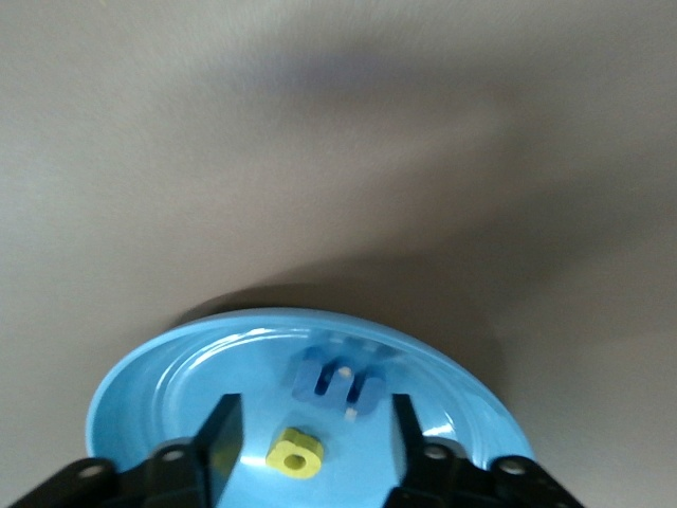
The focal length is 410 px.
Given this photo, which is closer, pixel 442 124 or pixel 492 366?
pixel 442 124

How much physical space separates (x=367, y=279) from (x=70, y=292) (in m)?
0.128

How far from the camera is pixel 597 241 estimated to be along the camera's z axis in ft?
0.458

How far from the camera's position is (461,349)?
165 mm

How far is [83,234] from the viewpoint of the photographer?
0.525 ft

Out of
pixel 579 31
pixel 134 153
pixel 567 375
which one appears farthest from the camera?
pixel 567 375

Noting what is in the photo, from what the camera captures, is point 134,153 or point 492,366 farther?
point 492,366

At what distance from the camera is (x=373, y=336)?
133 mm

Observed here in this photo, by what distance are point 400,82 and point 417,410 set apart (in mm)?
129

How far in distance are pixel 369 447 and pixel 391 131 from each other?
14.2cm

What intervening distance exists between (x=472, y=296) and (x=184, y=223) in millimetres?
111

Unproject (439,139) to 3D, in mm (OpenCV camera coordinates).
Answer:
(31, -38, 129)

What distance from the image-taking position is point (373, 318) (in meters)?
0.162

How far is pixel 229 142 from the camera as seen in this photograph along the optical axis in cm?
13.7

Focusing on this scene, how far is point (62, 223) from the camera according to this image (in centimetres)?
15.9

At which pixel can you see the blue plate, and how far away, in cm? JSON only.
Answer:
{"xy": [136, 370], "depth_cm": 16.4}

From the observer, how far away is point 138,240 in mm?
159

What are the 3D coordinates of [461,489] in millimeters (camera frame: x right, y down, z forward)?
(31, 59, 104)
